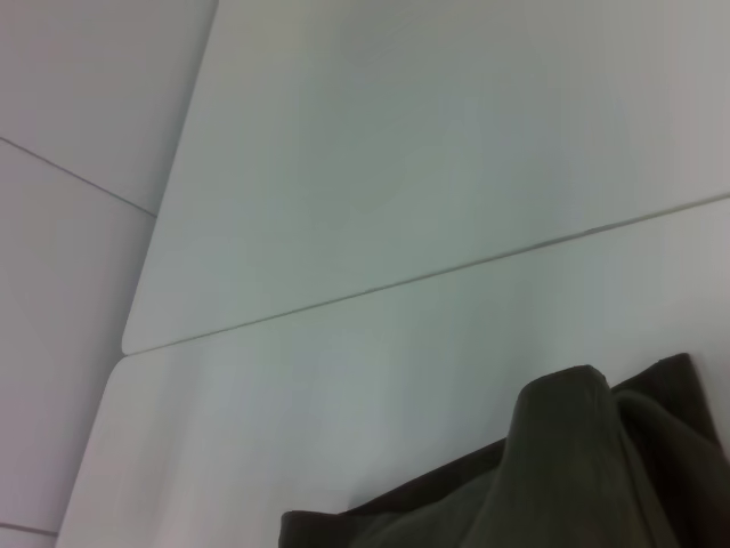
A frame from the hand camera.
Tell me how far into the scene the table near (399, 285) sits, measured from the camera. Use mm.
About 500mm
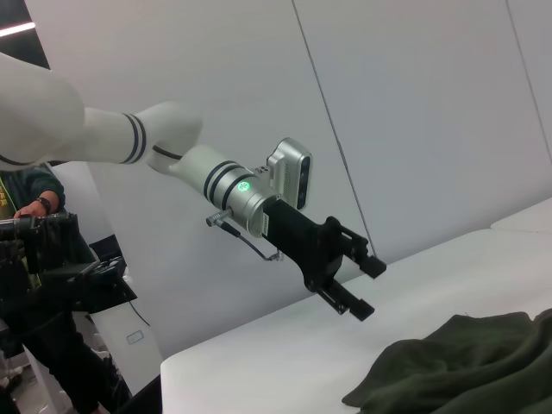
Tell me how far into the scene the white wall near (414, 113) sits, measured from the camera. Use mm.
About 943mm
